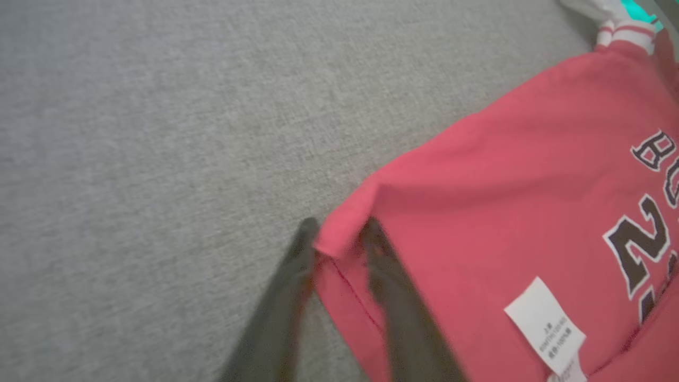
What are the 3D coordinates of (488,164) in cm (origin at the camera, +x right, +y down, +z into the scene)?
(7.3, -1.9, 12.5)

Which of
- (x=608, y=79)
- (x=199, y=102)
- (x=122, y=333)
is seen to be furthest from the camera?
(x=608, y=79)

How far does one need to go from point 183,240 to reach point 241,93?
62 millimetres

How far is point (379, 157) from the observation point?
4.50 inches

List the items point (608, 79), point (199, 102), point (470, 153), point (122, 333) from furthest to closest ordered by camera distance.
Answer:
point (608, 79) → point (470, 153) → point (199, 102) → point (122, 333)

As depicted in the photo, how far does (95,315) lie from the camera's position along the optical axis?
0.245 ft

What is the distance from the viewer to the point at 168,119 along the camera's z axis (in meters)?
0.095

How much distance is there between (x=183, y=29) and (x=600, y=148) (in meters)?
0.237

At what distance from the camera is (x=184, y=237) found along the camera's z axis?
8.6 centimetres

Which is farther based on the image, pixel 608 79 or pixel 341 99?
pixel 608 79

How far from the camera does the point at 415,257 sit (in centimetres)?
10.5

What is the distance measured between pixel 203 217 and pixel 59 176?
0.157 feet

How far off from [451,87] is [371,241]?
102 mm

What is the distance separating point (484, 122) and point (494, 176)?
0.097ft

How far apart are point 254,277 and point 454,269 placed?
0.080 m

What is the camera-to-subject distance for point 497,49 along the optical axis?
0.520ft

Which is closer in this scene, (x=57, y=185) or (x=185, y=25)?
(x=57, y=185)

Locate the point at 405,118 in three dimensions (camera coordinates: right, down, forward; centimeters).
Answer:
(3.2, -4.0, 12.4)

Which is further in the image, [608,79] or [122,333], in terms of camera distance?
[608,79]

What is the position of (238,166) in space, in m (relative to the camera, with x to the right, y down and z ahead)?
(-0.038, -0.013, 0.097)

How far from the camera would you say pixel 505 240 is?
0.118 metres

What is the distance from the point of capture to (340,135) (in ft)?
0.367

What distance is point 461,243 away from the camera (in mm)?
112
